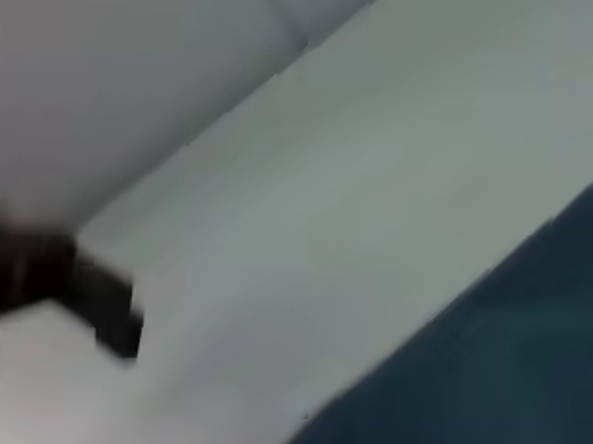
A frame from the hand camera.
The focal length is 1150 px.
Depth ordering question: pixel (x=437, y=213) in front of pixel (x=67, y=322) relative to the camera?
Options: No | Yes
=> Yes
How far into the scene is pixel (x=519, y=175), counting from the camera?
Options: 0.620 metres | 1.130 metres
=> 0.620 metres
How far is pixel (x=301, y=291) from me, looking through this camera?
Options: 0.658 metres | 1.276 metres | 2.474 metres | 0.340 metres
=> 0.658 metres
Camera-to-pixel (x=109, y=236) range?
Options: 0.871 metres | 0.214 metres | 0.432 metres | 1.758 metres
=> 0.871 metres
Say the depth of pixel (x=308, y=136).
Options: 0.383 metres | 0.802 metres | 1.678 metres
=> 0.802 metres
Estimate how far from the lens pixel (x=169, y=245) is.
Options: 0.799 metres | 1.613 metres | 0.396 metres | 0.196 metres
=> 0.799 metres
